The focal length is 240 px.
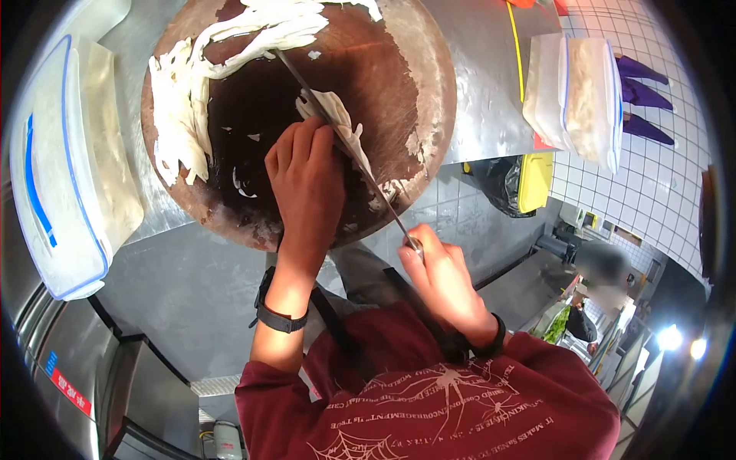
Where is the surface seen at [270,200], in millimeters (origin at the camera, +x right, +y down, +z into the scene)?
(-108, -30, 281)

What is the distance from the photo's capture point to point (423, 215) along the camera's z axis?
4.785ft

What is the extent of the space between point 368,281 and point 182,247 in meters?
1.149

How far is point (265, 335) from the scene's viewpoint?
266 millimetres

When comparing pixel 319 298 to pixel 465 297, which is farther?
pixel 319 298

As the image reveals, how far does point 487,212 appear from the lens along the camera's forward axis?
1686mm

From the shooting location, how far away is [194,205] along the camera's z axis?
242mm

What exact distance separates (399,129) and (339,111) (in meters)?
0.093

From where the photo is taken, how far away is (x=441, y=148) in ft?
1.126

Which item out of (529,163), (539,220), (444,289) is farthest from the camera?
(539,220)

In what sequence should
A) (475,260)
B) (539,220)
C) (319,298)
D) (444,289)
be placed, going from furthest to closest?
(539,220) → (475,260) → (319,298) → (444,289)

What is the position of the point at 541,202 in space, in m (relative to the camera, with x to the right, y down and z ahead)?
(1.091, -0.132, 1.079)

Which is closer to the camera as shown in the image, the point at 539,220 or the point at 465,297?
the point at 465,297

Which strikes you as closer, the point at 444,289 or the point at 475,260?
the point at 444,289

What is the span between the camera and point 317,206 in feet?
0.782

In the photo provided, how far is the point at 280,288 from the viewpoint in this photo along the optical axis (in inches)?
10.44

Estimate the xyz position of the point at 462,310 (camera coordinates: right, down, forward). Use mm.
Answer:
(125, 103, 250)

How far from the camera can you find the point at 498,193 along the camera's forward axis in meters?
1.090

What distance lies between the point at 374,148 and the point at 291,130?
0.121 m

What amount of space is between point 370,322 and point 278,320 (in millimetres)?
226

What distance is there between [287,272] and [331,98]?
210mm

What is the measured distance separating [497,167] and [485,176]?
0.287 feet

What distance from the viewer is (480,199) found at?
1.603 metres
